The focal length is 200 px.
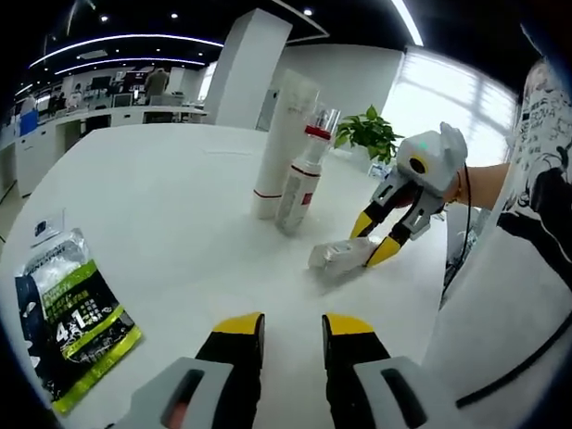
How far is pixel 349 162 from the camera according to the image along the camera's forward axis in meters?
1.052

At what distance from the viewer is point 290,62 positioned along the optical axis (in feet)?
9.042

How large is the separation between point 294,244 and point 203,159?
0.306 metres

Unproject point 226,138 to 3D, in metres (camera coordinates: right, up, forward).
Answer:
(-0.228, 0.294, 0.690)

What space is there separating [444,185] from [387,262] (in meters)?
0.139

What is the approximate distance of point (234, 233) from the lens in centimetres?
21.6

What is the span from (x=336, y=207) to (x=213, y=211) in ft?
0.780

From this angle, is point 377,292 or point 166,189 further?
point 166,189

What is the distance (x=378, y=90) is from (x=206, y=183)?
2634mm

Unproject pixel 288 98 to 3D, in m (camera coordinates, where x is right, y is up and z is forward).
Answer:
(0.002, 0.125, 0.185)

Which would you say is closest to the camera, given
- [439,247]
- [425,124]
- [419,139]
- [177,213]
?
[419,139]

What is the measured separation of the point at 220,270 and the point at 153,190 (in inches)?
7.07

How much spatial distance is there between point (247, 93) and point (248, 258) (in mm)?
2788

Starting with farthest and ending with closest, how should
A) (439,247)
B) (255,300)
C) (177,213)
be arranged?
(439,247), (177,213), (255,300)

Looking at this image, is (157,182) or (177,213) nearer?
(177,213)

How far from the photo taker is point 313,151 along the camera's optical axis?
199mm

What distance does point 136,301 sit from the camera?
0.343 feet

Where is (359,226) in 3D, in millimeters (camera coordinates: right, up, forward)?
(95, -15, 241)

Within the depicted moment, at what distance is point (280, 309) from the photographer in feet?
0.477

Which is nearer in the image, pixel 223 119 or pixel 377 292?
pixel 377 292

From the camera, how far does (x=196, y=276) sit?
0.485 ft

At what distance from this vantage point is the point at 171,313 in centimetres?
11.0

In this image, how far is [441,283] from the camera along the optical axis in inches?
9.58
